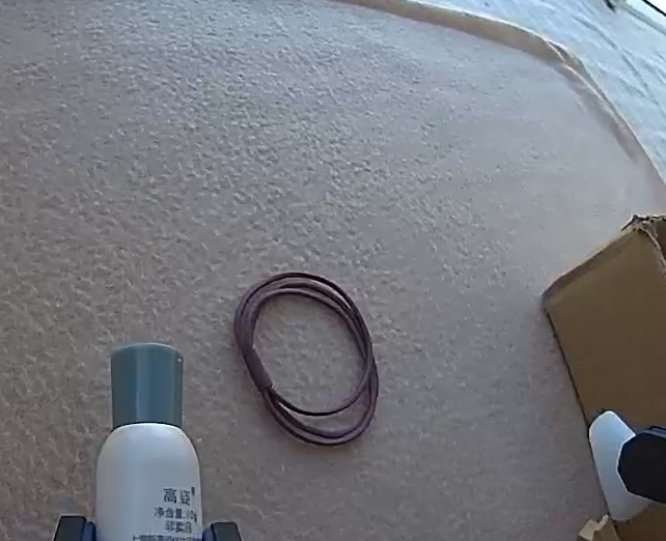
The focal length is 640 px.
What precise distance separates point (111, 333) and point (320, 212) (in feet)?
0.307

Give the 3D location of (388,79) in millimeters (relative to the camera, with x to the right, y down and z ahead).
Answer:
(31, -93, 308)

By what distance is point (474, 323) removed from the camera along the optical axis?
24.5 cm

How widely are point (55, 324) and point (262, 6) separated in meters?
0.198

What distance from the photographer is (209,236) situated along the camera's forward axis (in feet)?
0.644

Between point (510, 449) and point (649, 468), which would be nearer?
point (649, 468)

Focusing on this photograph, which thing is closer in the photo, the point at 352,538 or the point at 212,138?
the point at 352,538

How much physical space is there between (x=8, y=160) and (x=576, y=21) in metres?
0.642

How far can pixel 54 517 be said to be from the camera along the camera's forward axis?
12.9 centimetres

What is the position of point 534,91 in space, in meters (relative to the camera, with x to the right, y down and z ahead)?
(0.142, -0.121, 0.412)

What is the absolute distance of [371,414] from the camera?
0.192 metres

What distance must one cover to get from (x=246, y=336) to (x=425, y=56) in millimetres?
230

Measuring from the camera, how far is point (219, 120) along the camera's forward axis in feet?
0.746

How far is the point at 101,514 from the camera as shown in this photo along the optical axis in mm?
101

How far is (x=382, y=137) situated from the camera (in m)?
0.276

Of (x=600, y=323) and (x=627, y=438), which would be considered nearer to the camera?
(x=627, y=438)

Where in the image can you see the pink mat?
(42, 161)

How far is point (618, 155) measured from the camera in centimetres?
44.8
